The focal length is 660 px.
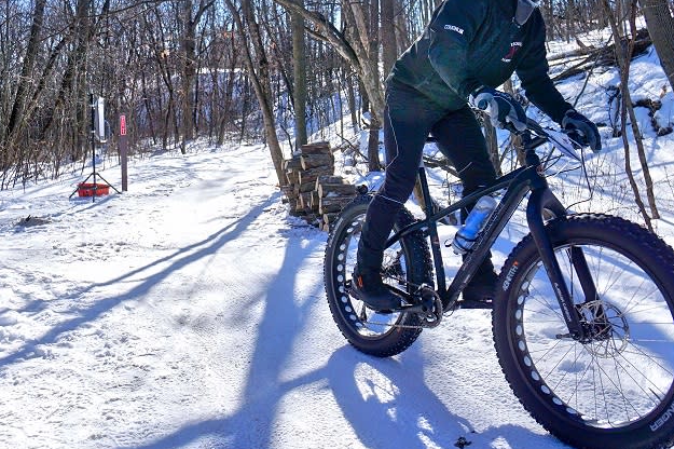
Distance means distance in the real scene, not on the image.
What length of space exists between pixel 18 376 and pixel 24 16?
58.9 ft

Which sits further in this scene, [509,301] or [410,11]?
[410,11]

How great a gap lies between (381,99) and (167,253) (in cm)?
265

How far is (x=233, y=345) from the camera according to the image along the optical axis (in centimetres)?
371

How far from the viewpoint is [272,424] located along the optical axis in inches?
108

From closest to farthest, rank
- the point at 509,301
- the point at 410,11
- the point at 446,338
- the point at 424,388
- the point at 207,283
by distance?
1. the point at 509,301
2. the point at 424,388
3. the point at 446,338
4. the point at 207,283
5. the point at 410,11

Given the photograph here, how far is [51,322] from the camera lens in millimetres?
4108

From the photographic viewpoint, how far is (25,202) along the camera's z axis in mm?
10235

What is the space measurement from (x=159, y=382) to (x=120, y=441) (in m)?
0.61

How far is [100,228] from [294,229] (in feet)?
7.32

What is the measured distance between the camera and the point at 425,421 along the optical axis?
268cm

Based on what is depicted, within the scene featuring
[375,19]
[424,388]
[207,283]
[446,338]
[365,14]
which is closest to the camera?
[424,388]

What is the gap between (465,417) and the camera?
2.69m

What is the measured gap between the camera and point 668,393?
2.13 m

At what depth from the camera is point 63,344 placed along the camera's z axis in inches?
146

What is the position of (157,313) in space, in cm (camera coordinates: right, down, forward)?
(-114, 55, 433)

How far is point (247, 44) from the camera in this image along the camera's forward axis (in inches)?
420

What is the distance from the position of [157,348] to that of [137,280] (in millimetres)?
1651

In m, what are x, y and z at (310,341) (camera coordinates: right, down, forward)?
(-0.15, 0.63, 3.72)

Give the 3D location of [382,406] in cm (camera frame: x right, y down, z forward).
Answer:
(19, 74, 283)

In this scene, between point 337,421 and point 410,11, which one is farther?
point 410,11

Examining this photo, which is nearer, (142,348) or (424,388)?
(424,388)

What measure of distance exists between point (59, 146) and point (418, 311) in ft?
54.1
